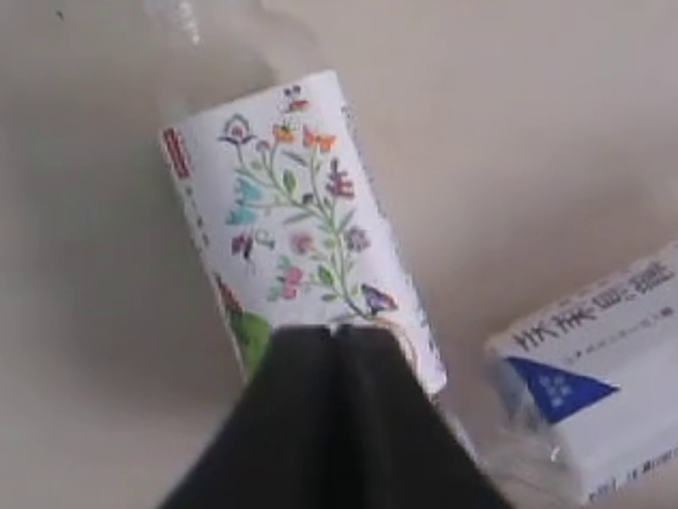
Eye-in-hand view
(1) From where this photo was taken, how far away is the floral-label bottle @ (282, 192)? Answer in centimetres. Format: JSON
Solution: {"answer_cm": 33.2}
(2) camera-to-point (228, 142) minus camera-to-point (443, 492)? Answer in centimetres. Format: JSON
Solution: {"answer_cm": 24.5}
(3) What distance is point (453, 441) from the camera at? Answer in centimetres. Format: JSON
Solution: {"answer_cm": 9.2}
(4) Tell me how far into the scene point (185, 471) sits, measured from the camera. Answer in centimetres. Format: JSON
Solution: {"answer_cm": 39.3}
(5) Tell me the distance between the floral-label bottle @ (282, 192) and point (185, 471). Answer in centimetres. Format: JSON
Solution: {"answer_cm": 12.0}
